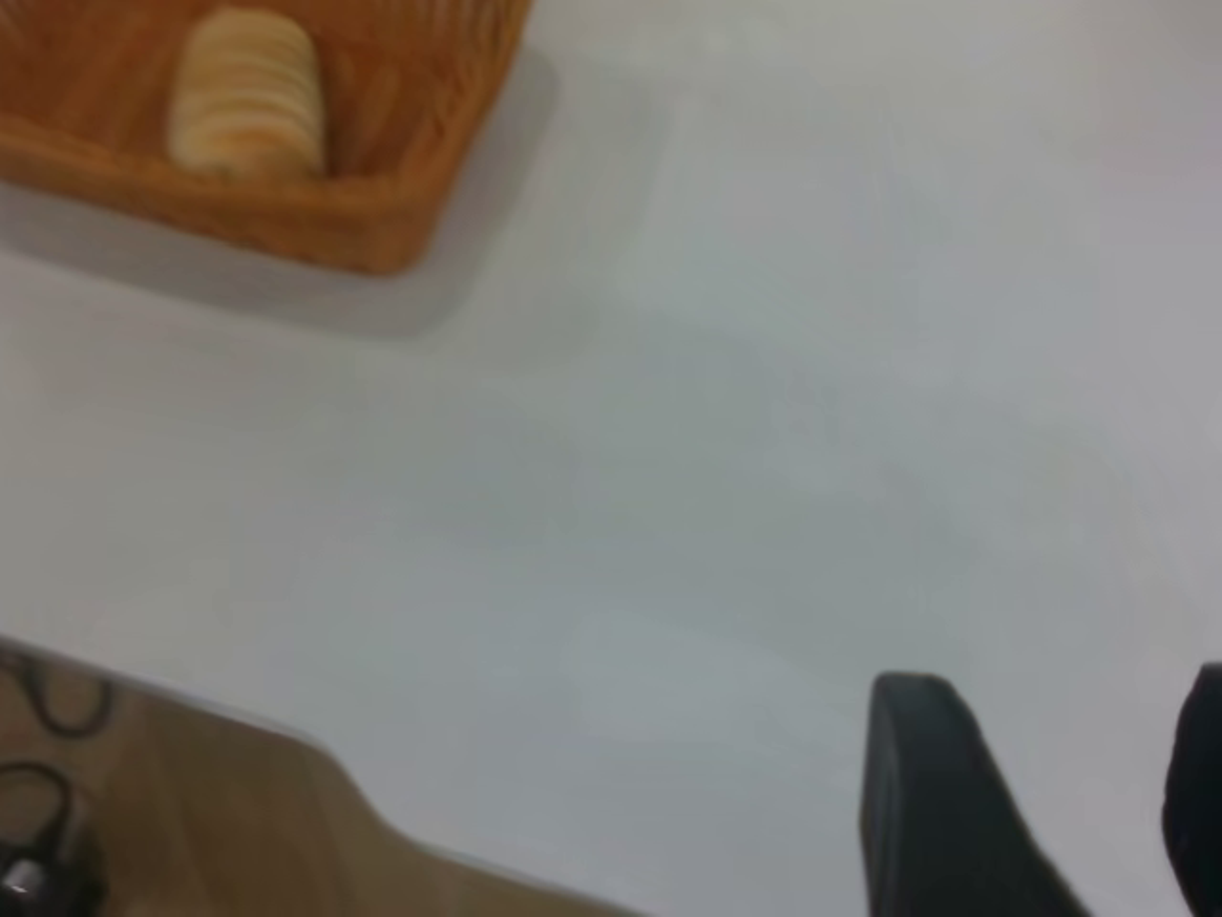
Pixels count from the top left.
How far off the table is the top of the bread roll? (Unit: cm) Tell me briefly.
It reaches 8.2cm.

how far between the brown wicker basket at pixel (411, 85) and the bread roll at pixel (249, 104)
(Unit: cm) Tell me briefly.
That's roughly 12.7cm.

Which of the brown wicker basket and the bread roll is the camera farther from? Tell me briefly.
That's the brown wicker basket.

